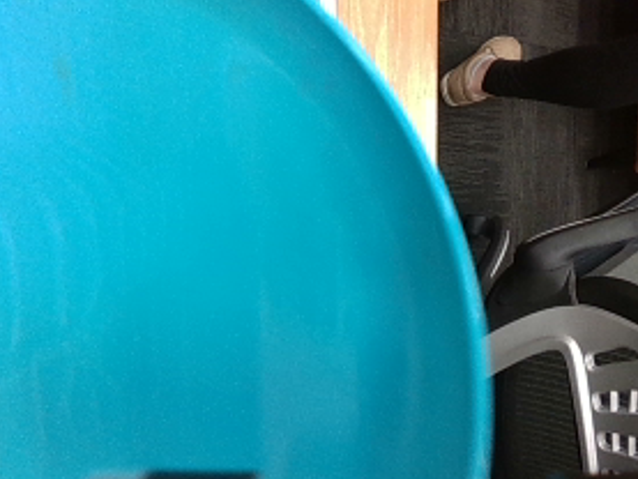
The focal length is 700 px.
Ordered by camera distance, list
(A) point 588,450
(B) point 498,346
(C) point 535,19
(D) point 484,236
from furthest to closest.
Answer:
1. (C) point 535,19
2. (D) point 484,236
3. (B) point 498,346
4. (A) point 588,450

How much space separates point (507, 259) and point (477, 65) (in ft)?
1.31

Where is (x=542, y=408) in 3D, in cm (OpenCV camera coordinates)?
(26.3, 19.9, 82.5)

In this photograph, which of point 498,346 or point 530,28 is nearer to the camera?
point 498,346

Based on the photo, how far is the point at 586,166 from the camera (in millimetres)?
1796

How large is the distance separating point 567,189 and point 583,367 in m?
1.08

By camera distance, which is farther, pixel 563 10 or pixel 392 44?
pixel 563 10

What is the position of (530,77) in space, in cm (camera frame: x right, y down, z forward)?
(39.0, -29.9, 128.4)

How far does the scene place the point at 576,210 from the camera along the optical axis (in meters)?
1.79

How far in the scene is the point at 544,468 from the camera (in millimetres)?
851

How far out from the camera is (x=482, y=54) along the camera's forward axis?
142.6cm

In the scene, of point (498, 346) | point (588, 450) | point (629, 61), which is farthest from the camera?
point (629, 61)

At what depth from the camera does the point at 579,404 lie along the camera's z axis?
76.5 centimetres

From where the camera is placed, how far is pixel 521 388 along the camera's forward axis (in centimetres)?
84.8

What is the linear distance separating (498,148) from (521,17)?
1.006 ft

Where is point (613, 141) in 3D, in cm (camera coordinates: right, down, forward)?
(78.7, -26.2, 186.1)

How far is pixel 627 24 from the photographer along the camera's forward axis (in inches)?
73.44

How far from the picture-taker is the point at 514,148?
5.308ft

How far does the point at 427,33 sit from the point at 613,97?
911 mm

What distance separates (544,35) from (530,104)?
6.67 inches

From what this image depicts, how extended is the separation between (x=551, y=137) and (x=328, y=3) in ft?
5.35

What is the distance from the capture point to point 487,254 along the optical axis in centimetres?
139.5

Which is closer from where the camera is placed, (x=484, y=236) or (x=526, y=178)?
(x=484, y=236)
